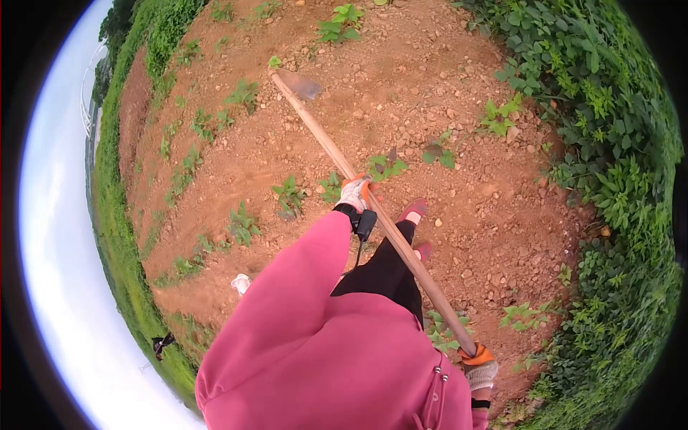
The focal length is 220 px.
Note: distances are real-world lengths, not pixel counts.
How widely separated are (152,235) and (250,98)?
263.8 cm

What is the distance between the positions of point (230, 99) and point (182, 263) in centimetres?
156.5

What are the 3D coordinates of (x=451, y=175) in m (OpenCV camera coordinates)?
(0.454, -0.177, 0.962)

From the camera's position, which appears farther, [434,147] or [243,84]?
[243,84]

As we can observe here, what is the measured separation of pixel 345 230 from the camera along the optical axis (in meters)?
0.435

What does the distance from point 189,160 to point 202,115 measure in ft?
1.266

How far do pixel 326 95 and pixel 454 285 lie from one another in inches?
48.80

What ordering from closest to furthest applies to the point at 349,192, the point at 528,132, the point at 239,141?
the point at 349,192 < the point at 528,132 < the point at 239,141

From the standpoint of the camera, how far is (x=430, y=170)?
3.130 feet

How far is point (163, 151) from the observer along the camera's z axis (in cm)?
170.7

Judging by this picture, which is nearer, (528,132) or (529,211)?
(528,132)

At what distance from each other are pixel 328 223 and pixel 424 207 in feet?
2.461

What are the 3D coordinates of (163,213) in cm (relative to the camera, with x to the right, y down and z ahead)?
(-222.7, 1.1, 182.1)

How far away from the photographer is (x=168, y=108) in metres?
1.762

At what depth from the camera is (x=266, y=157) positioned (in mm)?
1353

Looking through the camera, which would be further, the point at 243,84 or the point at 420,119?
the point at 243,84

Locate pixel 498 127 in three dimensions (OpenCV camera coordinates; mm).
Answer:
(605, -358, 732)

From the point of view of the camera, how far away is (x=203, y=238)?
1.499m

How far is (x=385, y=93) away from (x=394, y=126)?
225mm

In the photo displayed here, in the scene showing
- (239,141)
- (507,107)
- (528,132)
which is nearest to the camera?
(507,107)

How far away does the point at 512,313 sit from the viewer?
83.4cm

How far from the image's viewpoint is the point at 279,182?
1.272 metres

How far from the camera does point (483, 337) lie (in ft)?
3.611
